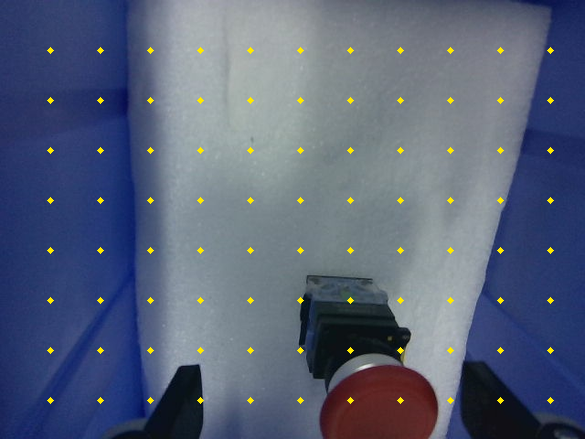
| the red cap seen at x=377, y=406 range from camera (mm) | 130 |
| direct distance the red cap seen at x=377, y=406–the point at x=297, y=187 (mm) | 95 |
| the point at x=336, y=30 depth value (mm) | 171 |
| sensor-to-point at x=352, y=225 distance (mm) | 195 |
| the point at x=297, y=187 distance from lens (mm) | 187 |
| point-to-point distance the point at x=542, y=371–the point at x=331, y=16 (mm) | 163 |
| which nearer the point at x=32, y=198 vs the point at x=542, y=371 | point at x=32, y=198 |
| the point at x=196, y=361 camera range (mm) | 208 |
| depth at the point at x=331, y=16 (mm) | 169 |
